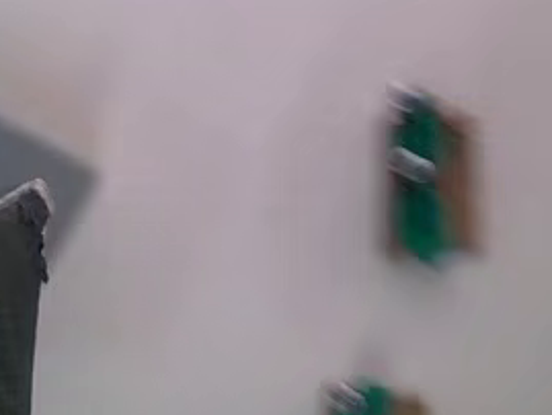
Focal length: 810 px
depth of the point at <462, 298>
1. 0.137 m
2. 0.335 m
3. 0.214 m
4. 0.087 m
3
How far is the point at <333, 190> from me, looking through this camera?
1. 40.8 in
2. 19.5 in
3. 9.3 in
3
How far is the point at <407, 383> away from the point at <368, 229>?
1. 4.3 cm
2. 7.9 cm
1
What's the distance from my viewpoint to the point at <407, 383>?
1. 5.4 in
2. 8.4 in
2
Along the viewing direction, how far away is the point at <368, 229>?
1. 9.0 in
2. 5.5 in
1
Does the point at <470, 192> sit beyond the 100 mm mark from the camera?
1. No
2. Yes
2
